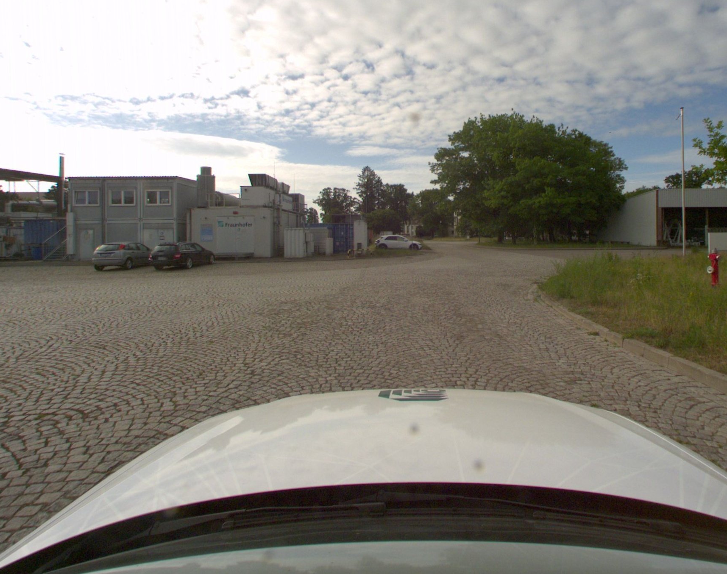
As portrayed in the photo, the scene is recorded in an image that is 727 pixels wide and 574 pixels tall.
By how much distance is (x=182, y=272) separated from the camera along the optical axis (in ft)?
71.7

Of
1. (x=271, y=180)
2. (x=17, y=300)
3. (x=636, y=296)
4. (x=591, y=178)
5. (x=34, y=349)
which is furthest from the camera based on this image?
(x=591, y=178)

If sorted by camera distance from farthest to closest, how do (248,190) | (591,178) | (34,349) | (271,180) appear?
(591,178) > (271,180) > (248,190) > (34,349)

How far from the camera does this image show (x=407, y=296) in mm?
10998

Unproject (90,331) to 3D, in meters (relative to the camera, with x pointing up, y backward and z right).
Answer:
(-0.64, -7.15, -4.24)

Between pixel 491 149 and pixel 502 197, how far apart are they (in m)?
5.50

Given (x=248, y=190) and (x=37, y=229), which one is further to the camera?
(x=37, y=229)

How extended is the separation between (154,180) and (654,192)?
43.6 meters

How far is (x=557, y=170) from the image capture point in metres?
38.6

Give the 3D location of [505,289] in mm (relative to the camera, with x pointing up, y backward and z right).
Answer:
(-79, -12357, 4414)

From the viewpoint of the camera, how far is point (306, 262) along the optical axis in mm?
27163

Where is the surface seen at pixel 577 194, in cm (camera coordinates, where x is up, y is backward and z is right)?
(894, -3785, 2126)

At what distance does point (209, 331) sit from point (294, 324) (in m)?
1.36

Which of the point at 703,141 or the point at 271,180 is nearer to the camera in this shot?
the point at 703,141

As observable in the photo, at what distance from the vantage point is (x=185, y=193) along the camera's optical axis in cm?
3117

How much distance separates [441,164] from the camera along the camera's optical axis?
158 feet

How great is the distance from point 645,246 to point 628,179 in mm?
16344

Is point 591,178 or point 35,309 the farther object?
point 591,178

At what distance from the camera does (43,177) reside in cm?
3835

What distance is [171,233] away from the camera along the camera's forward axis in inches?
1179

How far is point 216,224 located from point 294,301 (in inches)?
853

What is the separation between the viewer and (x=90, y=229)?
3038cm

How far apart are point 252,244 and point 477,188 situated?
28259mm
